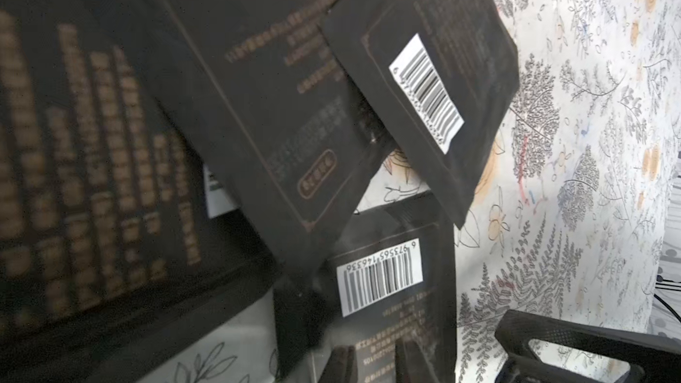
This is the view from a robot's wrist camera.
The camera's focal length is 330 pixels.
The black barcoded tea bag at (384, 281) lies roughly three centimetres from the fingertips.
